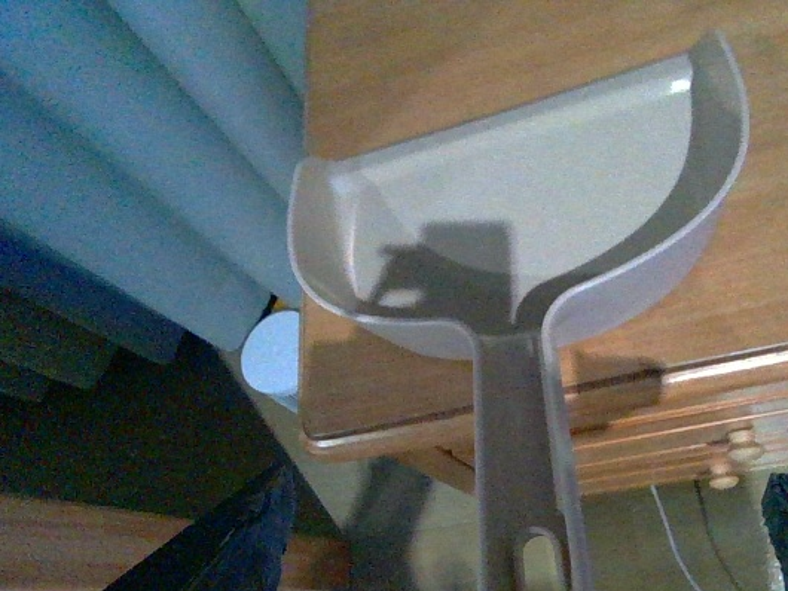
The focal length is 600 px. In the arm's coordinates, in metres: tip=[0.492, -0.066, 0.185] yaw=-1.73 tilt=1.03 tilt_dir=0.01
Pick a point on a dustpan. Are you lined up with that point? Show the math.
Dustpan: pixel (519, 192)
Going straight down, the gripper lands at: (568, 562)
Error right in the picture ~ -0.021 m
Error up in the picture ~ 0.201 m
Picture right, in the arm's axes = (cos(yaw), sin(yaw)) = (cos(-1.73), sin(-1.73)) = (-0.159, -0.987)
Picture up, in the arm's axes = (-sin(yaw), cos(yaw)) = (0.987, -0.159)
Move = error right * picture right + error up * picture up = -0.021 * (-0.159, -0.987) + 0.201 * (0.987, -0.159) = (0.202, -0.011) m
Target = tip + move = (0.492, -0.066) + (0.202, -0.011) = (0.694, -0.077) m
Length of the move = sqrt(0.202**2 + (-0.011)**2) = 0.202 m
Lined up (within 0.02 m)? 0.202 >= 0.02, so no
